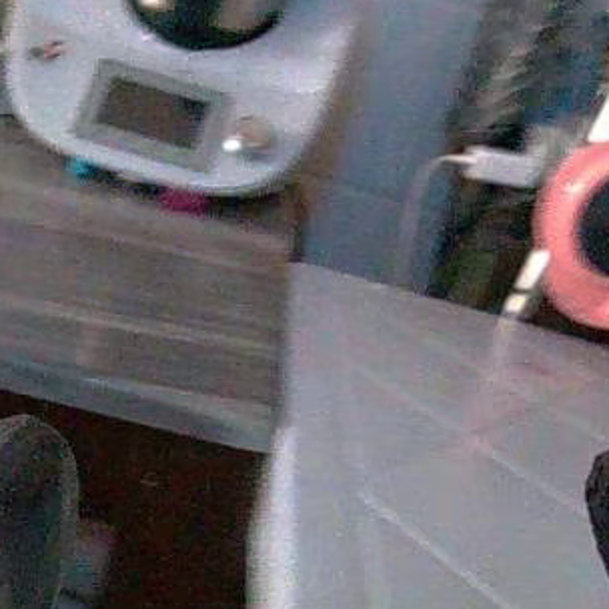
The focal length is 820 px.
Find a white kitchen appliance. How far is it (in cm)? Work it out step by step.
Position in the image: (177, 67)
Edges: (1, 72), (343, 72)
Size in the image = 343 − 1 = 342 px
Physical size ≈ 29.3 cm
Distance = focal length × physical size ÷ size in the image = 820 × 29.3 ÷ 342 = 70.3 cm
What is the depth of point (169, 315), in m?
0.427
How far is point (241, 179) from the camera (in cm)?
68.7
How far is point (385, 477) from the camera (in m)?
0.323
